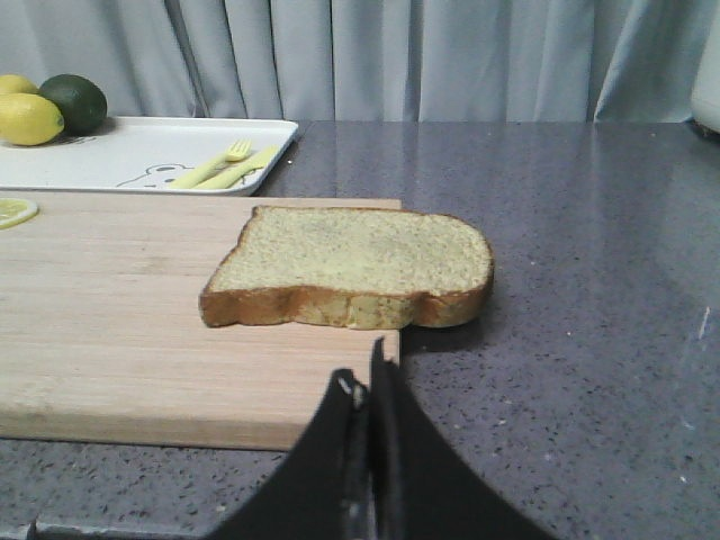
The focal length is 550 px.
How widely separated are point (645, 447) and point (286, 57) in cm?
64.2

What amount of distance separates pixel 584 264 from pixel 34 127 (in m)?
0.56

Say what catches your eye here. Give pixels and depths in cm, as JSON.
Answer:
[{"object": "bread", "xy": [354, 269], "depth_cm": 27.9}]

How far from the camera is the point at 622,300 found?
1.040ft

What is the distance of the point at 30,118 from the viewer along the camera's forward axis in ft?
1.94

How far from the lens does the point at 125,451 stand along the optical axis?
0.709 feet

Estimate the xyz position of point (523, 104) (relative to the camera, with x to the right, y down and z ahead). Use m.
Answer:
(0.217, -0.198, 0.721)

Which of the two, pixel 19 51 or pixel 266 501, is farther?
pixel 19 51

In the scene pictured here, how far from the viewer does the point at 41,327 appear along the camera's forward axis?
26.4 centimetres

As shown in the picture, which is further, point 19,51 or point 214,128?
point 19,51

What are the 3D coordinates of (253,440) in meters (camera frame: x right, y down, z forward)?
(-0.039, 0.070, 0.213)

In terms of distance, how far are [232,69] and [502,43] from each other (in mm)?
350

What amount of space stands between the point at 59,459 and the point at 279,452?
0.08 m

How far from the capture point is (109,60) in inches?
29.15

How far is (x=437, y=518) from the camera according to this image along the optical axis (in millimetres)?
64

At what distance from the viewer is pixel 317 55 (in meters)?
0.72

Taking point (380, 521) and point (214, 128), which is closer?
point (380, 521)

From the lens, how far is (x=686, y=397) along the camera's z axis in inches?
9.52
